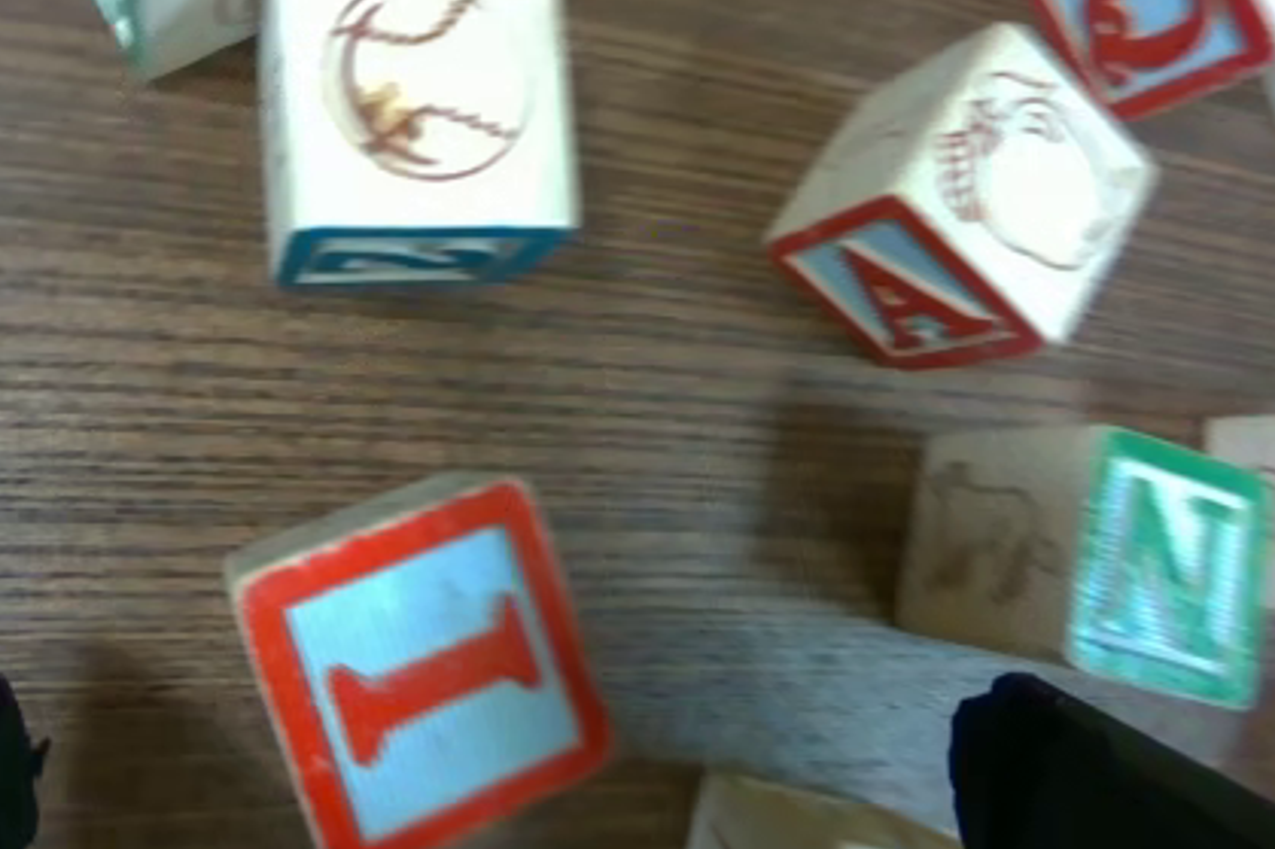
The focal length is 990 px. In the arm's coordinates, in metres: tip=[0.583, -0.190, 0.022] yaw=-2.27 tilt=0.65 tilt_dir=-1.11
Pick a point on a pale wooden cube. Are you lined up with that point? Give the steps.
Pale wooden cube: at (1090, 531)
Where the gripper would land, going straight down: (502, 728)
Offset right in the picture: about 0.073 m
Offset up in the picture: about 0.019 m
Picture right, in the arm's axes = (cos(yaw), sin(yaw)) = (cos(-2.27), sin(-2.27)) = (-0.644, -0.765)
Picture up, in the arm's axes = (-sin(yaw), cos(yaw)) = (0.765, -0.644)
Move = offset right * picture right + offset up * picture up = 0.073 * (-0.644, -0.765) + 0.019 * (0.765, -0.644) = (-0.032, -0.068) m
Target = tip + move = (0.583, -0.190) + (-0.032, -0.068) = (0.551, -0.258) m
Length of the move = sqrt((-0.032)^2 + (-0.068)^2) = 0.075 m
Lined up (within 0.02 m)? 0.075 >= 0.02, so no
